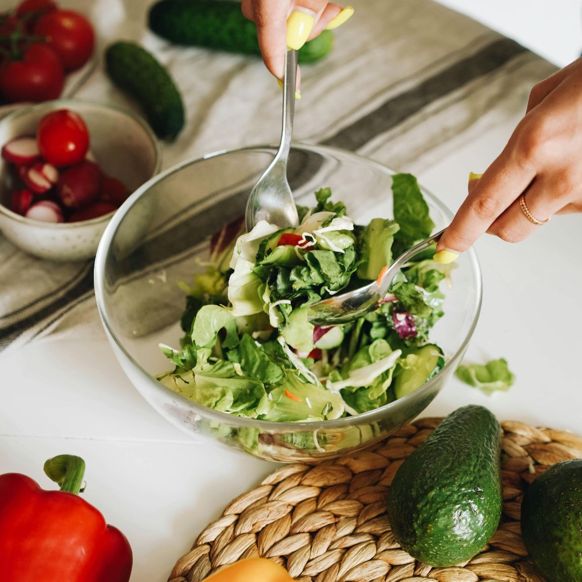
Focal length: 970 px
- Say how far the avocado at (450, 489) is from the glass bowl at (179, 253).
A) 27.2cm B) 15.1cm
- A
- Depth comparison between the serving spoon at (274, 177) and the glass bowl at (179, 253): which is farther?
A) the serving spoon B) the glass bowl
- B
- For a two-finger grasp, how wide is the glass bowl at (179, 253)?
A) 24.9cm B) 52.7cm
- A
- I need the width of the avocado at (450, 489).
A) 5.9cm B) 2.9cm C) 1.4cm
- A
